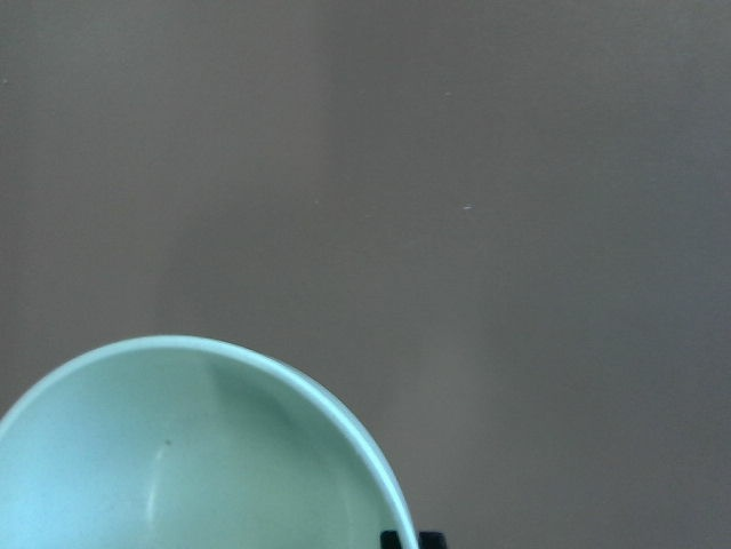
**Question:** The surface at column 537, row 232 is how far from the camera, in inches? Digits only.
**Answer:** 9

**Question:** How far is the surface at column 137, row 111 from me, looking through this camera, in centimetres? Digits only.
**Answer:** 31

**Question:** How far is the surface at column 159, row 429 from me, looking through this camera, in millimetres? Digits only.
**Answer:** 196

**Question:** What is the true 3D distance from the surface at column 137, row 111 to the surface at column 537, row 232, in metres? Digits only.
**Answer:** 0.23

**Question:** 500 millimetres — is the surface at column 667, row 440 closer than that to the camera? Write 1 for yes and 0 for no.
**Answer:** 1

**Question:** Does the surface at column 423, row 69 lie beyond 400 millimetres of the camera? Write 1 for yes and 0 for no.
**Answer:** 0

